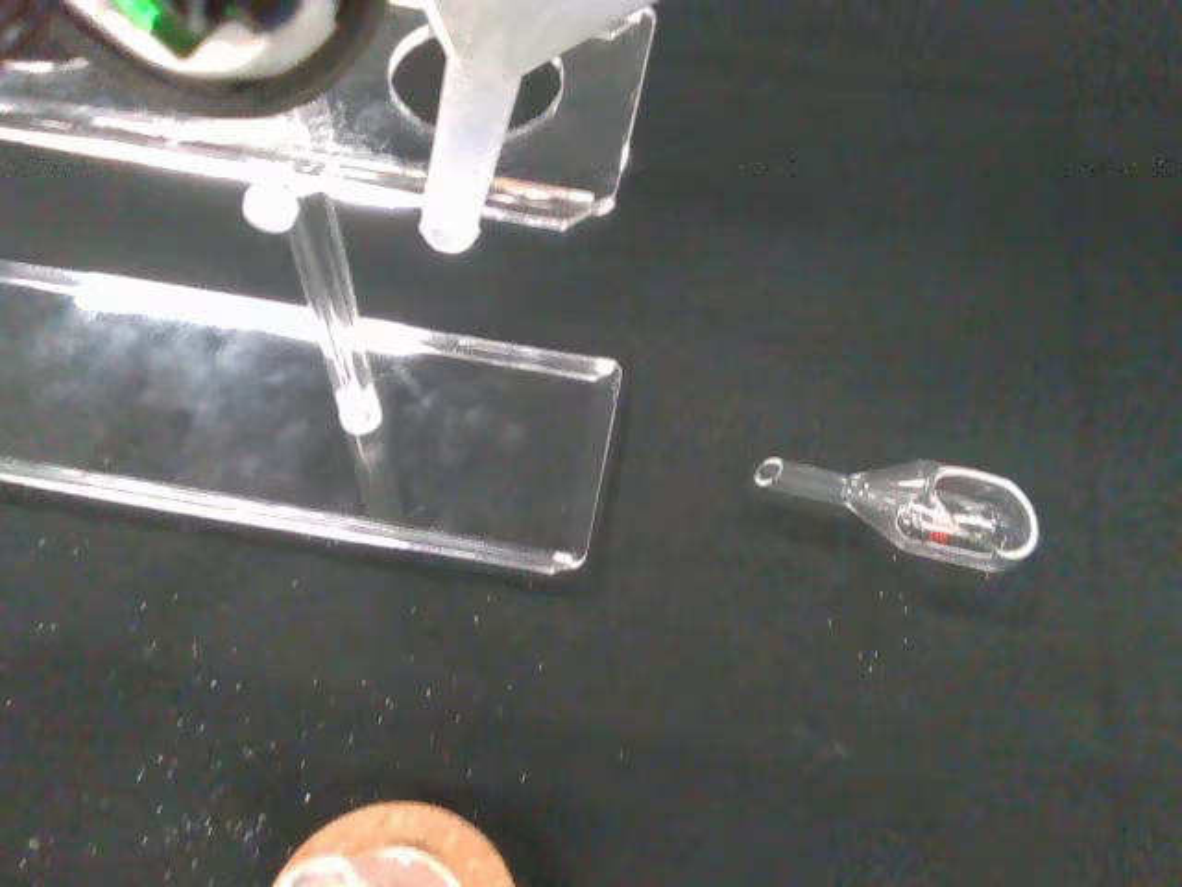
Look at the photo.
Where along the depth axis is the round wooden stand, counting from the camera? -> Approximately 34.8 centimetres.
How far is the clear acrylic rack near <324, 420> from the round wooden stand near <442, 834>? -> Approximately 17.8 centimetres.
